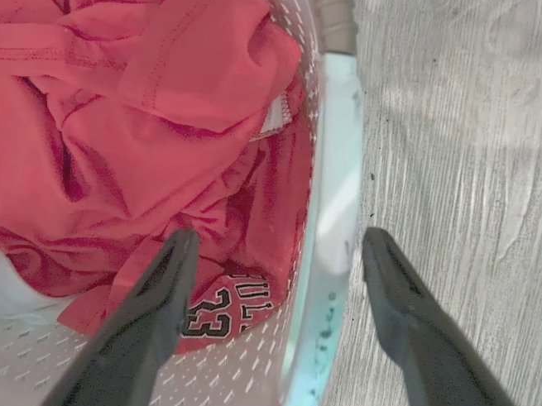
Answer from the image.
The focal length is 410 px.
Check if the point at column 528, row 78 is closer to camera than the point at column 358, row 112. Answer yes or no.
no
Which one is farther, camera-wise: the point at column 227, row 93 or the point at column 89, row 285? Tell me briefly.
The point at column 89, row 285.
How far off is the point at column 523, row 320 from whoever took this picture? Tell me briefly.
Roughly 25.9 centimetres from the viewpoint.
how far is the point at column 523, row 320 from the point at column 358, row 112 in real life
Tell me briefly.
I get 23.3 centimetres.
From the camera, how far is the point at column 465, row 150? Tell me briefly.
I'd estimate 24.2 centimetres.
What's the camera's distance to the point at column 508, row 351? Tell me briefly.
Around 26.6 centimetres.
How long would a straight line from the point at column 528, row 78 to the point at column 508, row 351 be? Tell me briefly.
It comes to 17.2 centimetres.
